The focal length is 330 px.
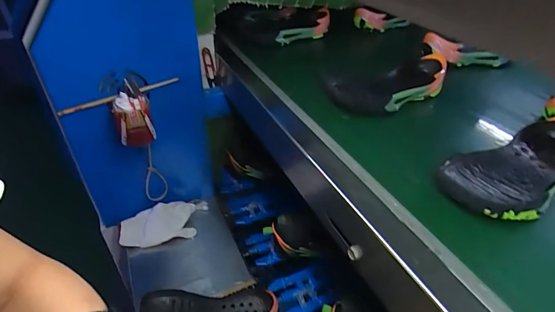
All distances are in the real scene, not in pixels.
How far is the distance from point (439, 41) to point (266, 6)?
1.232 ft

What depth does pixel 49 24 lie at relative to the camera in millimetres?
888

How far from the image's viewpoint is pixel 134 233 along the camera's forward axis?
76.3 cm

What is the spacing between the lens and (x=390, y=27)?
88.3 cm

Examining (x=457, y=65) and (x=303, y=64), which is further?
(x=303, y=64)

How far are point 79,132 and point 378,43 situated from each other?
0.761m

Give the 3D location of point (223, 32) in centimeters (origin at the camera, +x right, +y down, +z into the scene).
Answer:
(-13.6, -31.3, 84.1)

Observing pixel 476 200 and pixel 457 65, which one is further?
pixel 457 65

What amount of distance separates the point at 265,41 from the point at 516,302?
66.6cm

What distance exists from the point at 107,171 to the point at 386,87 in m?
0.620

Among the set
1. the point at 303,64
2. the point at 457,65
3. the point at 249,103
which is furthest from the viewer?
the point at 303,64

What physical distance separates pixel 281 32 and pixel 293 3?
2.89 inches

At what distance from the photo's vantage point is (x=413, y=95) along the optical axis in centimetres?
56.1

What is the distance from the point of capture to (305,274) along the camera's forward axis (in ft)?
2.495

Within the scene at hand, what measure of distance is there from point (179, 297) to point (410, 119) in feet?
1.771

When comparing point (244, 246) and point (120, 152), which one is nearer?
point (120, 152)

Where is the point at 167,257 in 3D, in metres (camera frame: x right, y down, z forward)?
(-0.257, 0.239, 0.780)

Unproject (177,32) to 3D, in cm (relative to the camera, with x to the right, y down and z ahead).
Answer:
(-22.5, -27.6, 74.5)

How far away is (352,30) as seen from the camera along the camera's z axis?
0.870 m

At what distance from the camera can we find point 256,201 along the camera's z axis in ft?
3.056

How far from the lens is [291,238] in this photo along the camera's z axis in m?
0.752

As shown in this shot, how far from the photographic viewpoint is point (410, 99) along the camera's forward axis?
0.564 meters

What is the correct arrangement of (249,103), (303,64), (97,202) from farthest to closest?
(303,64) > (97,202) > (249,103)
